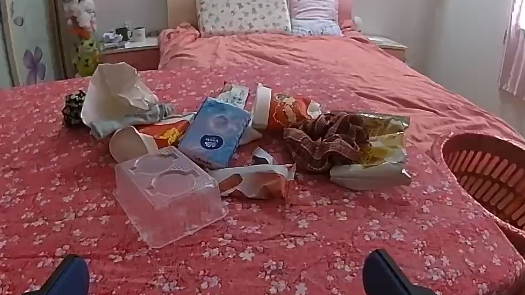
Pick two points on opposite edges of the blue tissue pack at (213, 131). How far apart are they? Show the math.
True size ≈ 5.4 cm
Endpoints: (192, 120), (238, 145)
Apparent size = √((238 - 192)² + (145 - 120)²) = 52 px
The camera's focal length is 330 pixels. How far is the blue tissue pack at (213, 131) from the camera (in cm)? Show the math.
Distance from the camera = focal length × true size / apparent size = 330 × 5.4 / 52 = 34.3 cm
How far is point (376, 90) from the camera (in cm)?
134.0
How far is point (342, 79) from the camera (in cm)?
147.1
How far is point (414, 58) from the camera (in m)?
2.85
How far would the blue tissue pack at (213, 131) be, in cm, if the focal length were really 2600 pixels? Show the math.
Distance from the camera = focal length × true size / apparent size = 2600 × 5.4 / 52 = 270.0 cm
